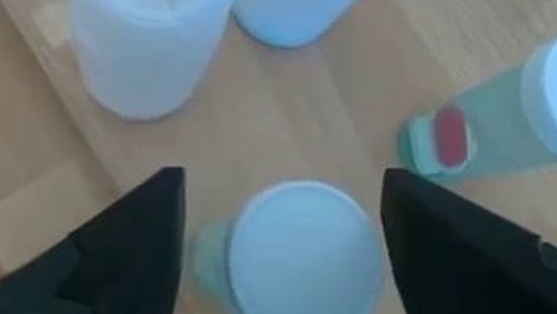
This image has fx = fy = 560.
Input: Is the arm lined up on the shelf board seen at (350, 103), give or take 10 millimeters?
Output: No
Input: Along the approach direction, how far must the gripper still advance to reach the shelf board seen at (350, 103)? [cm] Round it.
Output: 6
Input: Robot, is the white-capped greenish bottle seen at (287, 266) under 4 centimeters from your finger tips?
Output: Yes
